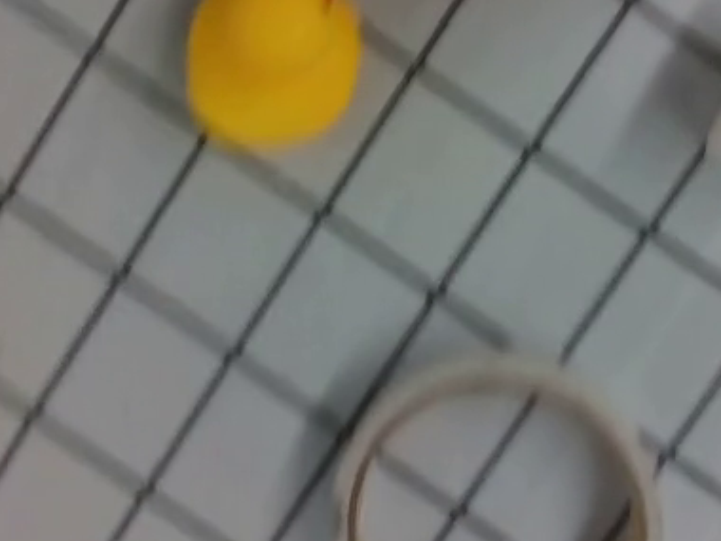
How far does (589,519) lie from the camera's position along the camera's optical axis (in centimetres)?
33.4

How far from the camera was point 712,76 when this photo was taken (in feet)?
1.038

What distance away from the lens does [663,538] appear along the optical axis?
1.032 feet

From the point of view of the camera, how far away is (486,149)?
0.327 metres

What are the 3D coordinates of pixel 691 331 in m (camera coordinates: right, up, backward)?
(0.094, -0.017, -0.324)

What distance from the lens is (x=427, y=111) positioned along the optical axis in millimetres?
328

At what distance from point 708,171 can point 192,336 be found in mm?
156

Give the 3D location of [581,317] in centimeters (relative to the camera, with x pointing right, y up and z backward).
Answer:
(6.3, -1.4, -32.8)

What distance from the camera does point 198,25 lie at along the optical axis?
1.032ft

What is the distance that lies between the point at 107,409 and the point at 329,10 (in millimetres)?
137

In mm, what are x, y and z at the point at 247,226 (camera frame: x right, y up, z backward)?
(-33, 13, -338)

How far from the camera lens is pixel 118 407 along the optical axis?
34.9cm

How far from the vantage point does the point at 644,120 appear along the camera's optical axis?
1.051 ft

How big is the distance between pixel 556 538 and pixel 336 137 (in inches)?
5.20

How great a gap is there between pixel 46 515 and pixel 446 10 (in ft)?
0.623

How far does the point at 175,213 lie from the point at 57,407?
6.8 centimetres

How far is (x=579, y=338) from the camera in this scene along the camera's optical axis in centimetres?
32.8

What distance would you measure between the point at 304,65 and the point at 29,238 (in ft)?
0.341
